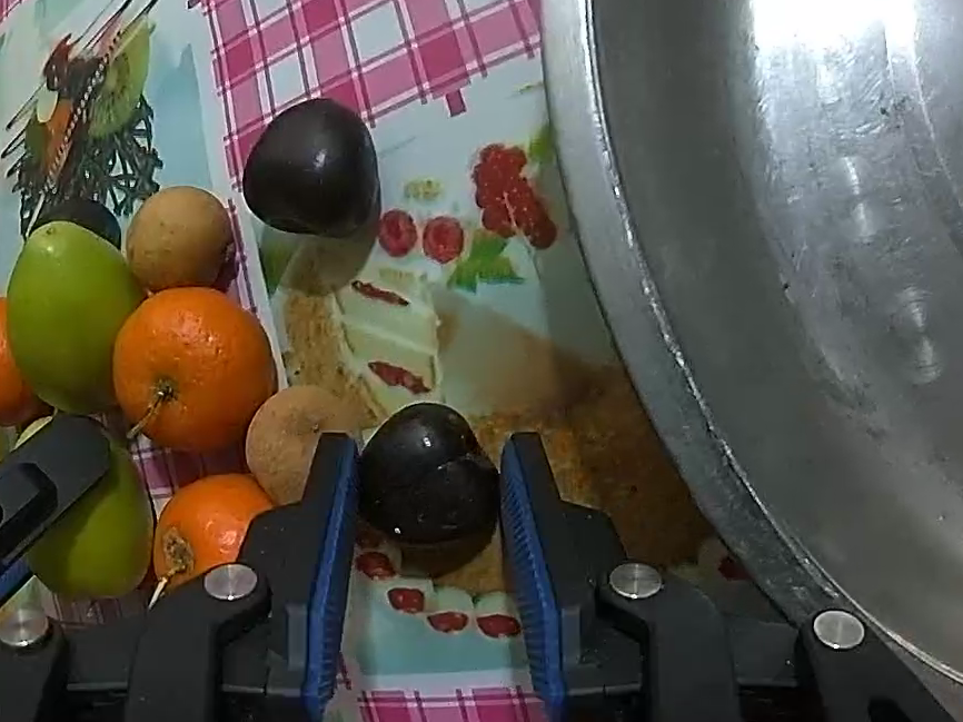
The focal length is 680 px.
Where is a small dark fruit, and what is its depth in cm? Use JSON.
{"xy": [310, 169], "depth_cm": 13.0}
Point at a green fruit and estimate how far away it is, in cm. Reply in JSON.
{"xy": [69, 299], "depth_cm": 14.2}
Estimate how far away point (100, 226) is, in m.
0.19
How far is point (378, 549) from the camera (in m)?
0.14
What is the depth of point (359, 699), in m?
0.14
